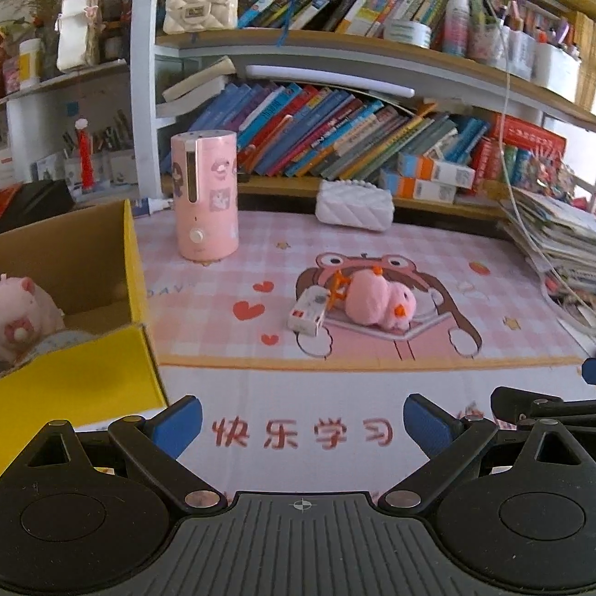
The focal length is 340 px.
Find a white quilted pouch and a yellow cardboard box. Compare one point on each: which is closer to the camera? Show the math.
White quilted pouch: at (355, 212), depth ≈ 51.2 cm
Yellow cardboard box: at (50, 412), depth ≈ 14.7 cm
Depths: 14.7 < 51.2
Closer to the camera: yellow cardboard box
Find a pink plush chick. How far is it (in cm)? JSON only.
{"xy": [378, 300], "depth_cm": 32.1}
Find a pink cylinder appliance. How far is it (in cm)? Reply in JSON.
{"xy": [206, 212], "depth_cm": 38.8}
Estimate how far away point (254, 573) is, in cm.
4.2
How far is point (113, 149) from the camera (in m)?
0.651
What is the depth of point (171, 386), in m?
0.268
